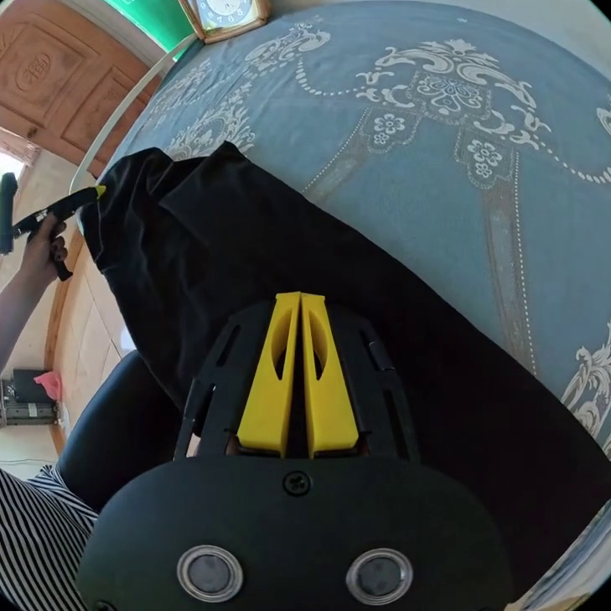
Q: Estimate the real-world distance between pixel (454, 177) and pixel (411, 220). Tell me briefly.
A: Measured point to point, pixel (454, 177) and pixel (411, 220) are 6.3 centimeters apart.
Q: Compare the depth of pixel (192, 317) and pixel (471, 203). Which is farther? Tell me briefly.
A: Seen from the camera, of pixel (192, 317) and pixel (471, 203) the further one is pixel (192, 317).
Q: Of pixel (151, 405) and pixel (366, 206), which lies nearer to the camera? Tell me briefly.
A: In the depth comparison of pixel (151, 405) and pixel (366, 206), the closer one is pixel (366, 206).
